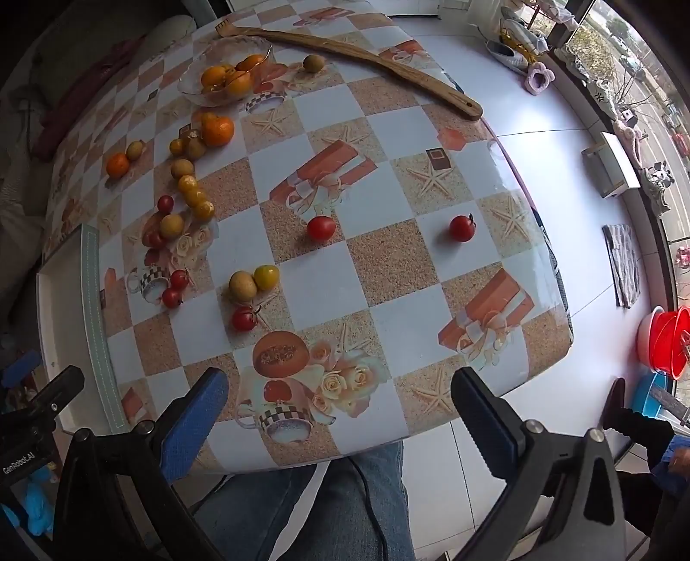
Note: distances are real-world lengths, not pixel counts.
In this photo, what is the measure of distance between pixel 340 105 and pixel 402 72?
9.3 cm

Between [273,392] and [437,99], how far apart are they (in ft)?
1.184

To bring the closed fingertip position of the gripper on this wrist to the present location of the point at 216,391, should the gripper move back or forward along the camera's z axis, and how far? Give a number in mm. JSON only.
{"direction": "back", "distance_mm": 32}

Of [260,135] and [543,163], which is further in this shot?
[543,163]

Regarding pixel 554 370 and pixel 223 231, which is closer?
pixel 223 231

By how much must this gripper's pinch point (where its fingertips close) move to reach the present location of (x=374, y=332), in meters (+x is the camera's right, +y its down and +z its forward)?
(0.030, -0.004, 0.094)

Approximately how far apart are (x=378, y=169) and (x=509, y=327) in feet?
0.635

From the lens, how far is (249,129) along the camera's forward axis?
0.815 feet

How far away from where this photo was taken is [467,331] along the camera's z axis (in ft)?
0.699

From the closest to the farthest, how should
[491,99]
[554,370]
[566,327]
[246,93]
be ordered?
[566,327]
[246,93]
[554,370]
[491,99]

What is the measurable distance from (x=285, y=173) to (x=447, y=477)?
104.5 centimetres

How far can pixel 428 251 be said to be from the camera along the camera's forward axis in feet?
0.737

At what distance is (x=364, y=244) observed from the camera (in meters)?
0.230

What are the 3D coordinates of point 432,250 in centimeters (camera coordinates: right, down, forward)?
(8.3, -3.9, 22.4)

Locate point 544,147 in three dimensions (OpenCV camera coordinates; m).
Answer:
(0.926, -0.663, 0.787)

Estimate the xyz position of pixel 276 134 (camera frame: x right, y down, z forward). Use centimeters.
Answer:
(-6.7, -17.2, 24.5)

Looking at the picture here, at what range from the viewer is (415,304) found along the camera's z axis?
222 mm

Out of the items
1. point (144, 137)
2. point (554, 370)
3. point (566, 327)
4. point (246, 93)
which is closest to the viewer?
point (566, 327)

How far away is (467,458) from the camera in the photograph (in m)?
0.747

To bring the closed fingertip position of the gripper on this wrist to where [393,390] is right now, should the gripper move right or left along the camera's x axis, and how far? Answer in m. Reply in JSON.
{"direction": "right", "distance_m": 0.045}

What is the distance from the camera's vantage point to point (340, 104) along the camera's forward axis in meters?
0.242

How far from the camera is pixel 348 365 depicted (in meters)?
0.221

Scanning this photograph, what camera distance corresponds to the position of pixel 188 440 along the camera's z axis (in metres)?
0.069

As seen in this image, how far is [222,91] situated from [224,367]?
299 mm

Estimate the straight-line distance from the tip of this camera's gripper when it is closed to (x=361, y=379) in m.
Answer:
0.097

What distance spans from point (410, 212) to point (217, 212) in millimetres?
190

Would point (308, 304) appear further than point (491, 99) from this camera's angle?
No
